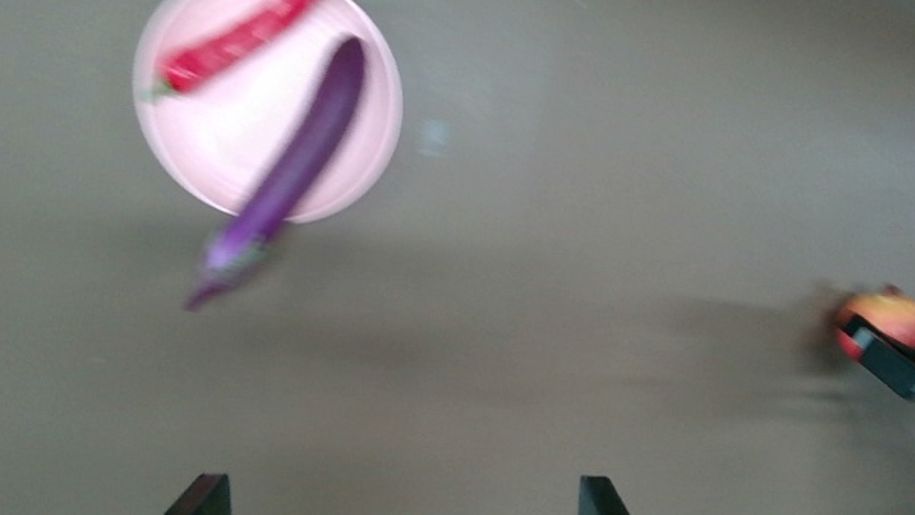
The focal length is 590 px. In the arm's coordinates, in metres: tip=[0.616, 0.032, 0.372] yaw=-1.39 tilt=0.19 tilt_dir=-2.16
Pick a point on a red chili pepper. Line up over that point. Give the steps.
Red chili pepper: pixel (187, 69)
Going straight down, the gripper lands at: (373, 245)
Error right in the picture ~ -0.135 m
Error up in the picture ~ 0.149 m
Picture right, in the arm's axes = (cos(yaw), sin(yaw)) = (cos(-1.39), sin(-1.39)) = (0.180, -0.984)
Picture up, in the arm's axes = (-sin(yaw), cos(yaw)) = (0.984, 0.180)
Move = error right * picture right + error up * picture up = -0.135 * (0.180, -0.984) + 0.149 * (0.984, 0.180) = (0.122, 0.160) m
New position = tip + move = (0.616, 0.032) + (0.122, 0.160) = (0.738, 0.192) m
Length of the move = sqrt(0.122**2 + 0.160**2) = 0.201 m
Lined up already (within 0.02 m)? 0.201 >= 0.02, so no
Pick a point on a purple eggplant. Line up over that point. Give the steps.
Purple eggplant: pixel (237, 251)
Going straight down, the gripper lands at: (373, 245)
Error right in the picture ~ -0.103 m
Error up in the picture ~ 0.013 m
Picture right, in the arm's axes = (cos(yaw), sin(yaw)) = (cos(-1.39), sin(-1.39)) = (0.180, -0.984)
Picture up, in the arm's axes = (-sin(yaw), cos(yaw)) = (0.984, 0.180)
Move = error right * picture right + error up * picture up = -0.103 * (0.180, -0.984) + 0.013 * (0.984, 0.180) = (-0.006, 0.104) m
New position = tip + move = (0.616, 0.032) + (-0.006, 0.104) = (0.610, 0.136) m
Length of the move = sqrt((-0.006)**2 + 0.104**2) = 0.104 m
Lined up already (within 0.02 m)? 0.104 >= 0.02, so no
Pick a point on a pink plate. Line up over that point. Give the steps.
Pink plate: pixel (218, 134)
Going straight down, the gripper lands at: (373, 245)
Error right in the picture ~ -0.124 m
Error up in the picture ~ 0.100 m
Picture right, in the arm's axes = (cos(yaw), sin(yaw)) = (cos(-1.39), sin(-1.39)) = (0.180, -0.984)
Picture up, in the arm's axes = (-sin(yaw), cos(yaw)) = (0.984, 0.180)
Move = error right * picture right + error up * picture up = -0.124 * (0.180, -0.984) + 0.100 * (0.984, 0.180) = (0.076, 0.140) m
New position = tip + move = (0.616, 0.032) + (0.076, 0.140) = (0.692, 0.172) m
Length of the move = sqrt(0.076**2 + 0.140**2) = 0.159 m
Lined up already (within 0.02 m)? 0.159 >= 0.02, so no
